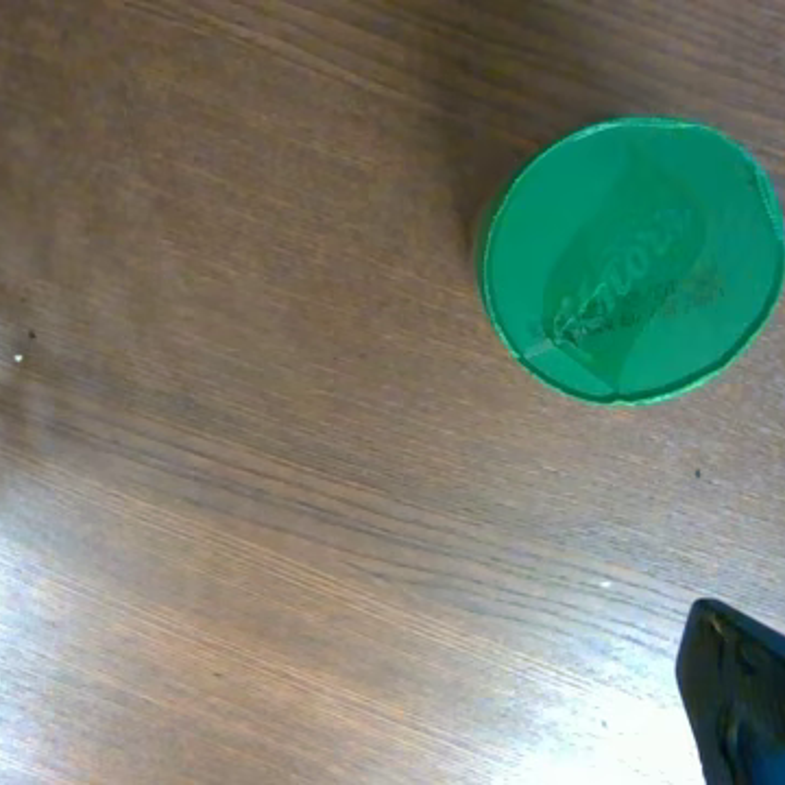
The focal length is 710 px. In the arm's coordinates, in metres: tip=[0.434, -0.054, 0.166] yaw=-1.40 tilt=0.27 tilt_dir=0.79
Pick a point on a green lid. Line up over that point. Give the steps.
Green lid: pixel (631, 240)
Where the gripper would land: (406, 378)
Offset right in the picture ≈ 0.054 m
Offset up in the picture ≈ 0.052 m
Picture right, in the arm's axes = (cos(yaw), sin(yaw)) = (cos(-1.40), sin(-1.40)) = (0.170, -0.985)
Picture up, in the arm's axes = (-sin(yaw), cos(yaw)) = (0.985, 0.170)
Move = offset right × picture right + offset up × picture up = 0.054 × (0.170, -0.985) + 0.052 × (0.985, 0.170) = (0.060, -0.044) m
New position = tip + move = (0.434, -0.054) + (0.060, -0.044) = (0.494, -0.098) m
Length of the move = √(0.060² + (-0.044)²) = 0.074 m
Lined up to begin with (within 0.02 m)? 0.074 ≥ 0.02, so no
